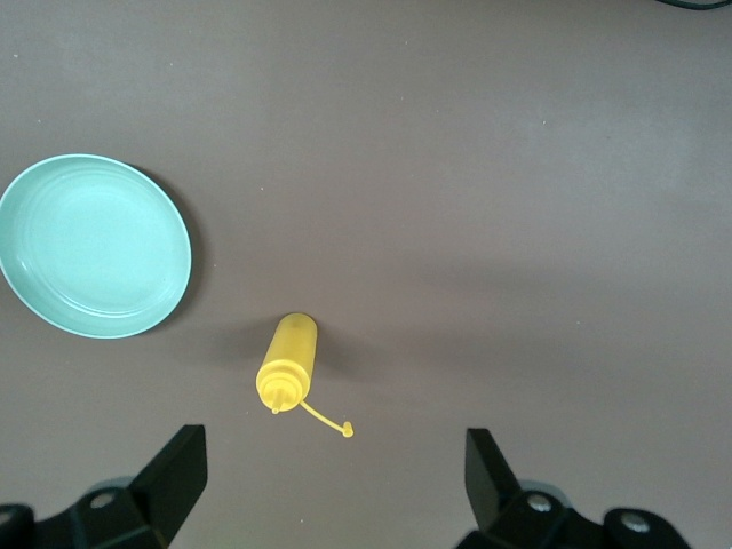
Point 71,255 is at a depth of 48.2 cm.
Of point 582,152 and the mustard bottle at 288,359, the one in front from the camera's view is the mustard bottle at 288,359.
In this image, the depth of point 399,491 is roughly 59.7 cm.
The range from the camera to point 674,79 is 47.8 cm.
The distance from the camera to point 223,427 minus the distance to point 462,55 comes out to 9.6 cm.
In camera coordinates, point 160,368 has a depth of 52.9 cm.
